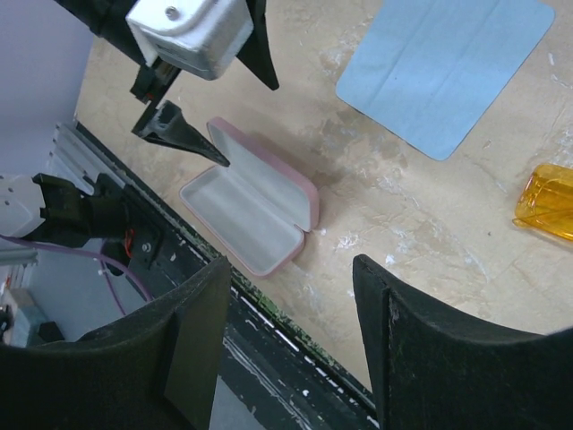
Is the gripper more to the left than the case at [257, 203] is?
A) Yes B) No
B
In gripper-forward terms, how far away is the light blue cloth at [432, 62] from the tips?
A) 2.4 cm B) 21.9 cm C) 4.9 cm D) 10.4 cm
B
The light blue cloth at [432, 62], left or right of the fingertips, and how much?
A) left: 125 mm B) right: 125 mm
B
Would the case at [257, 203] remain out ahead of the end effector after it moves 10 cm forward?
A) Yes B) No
A
